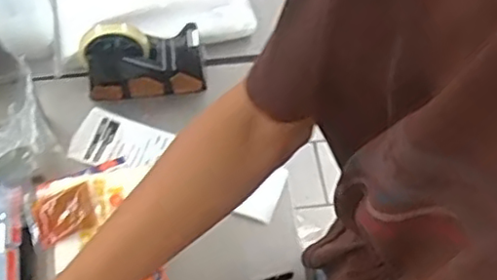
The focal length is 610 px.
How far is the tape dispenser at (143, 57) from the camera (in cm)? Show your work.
Edges: (85, 64), (202, 53)
Physical size ≈ 15.5 cm
Size in pixels = sqrt((202 - 85)^2 + (64 - 53)^2) = 118 px
Depth = focal length * physical size / size in pixels = 610 * 15.5 / 118 = 80.1 cm
